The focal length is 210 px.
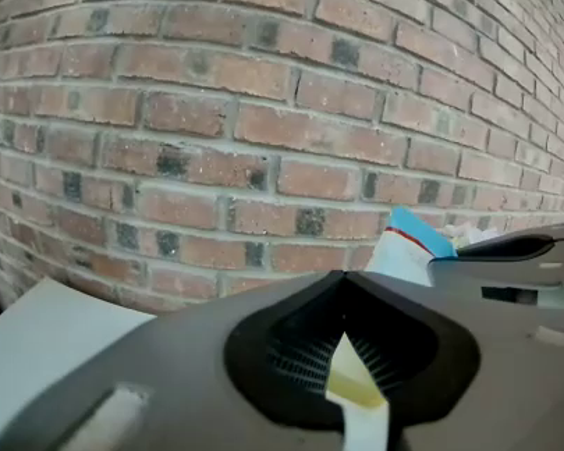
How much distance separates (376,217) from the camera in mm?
285

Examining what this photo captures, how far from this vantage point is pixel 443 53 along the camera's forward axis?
0.182m

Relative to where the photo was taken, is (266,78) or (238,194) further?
(238,194)

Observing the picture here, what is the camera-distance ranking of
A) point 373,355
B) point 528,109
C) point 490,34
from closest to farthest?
1. point 373,355
2. point 490,34
3. point 528,109

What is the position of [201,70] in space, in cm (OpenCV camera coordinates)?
(-10.4, -17.0, 20.4)

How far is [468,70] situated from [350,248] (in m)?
0.358

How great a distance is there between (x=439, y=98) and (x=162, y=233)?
439mm

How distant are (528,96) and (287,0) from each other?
1.754 feet

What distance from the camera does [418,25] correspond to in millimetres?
167

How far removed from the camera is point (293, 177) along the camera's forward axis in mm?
257

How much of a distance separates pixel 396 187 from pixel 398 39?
0.216 m

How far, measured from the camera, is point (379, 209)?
0.919 ft

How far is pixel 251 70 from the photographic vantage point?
20.5 cm

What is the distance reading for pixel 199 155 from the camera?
0.801 ft

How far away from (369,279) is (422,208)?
0.263m

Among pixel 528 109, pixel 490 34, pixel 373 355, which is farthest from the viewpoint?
pixel 528 109

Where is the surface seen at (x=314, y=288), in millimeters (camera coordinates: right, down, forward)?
(13, 27, 92)

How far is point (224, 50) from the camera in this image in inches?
7.65

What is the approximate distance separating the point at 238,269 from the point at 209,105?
0.214 metres

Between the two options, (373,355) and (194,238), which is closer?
(373,355)

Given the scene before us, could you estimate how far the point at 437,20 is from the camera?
15.8cm

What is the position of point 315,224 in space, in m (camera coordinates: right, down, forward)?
(0.044, 0.000, 0.284)

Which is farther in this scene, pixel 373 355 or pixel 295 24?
pixel 295 24
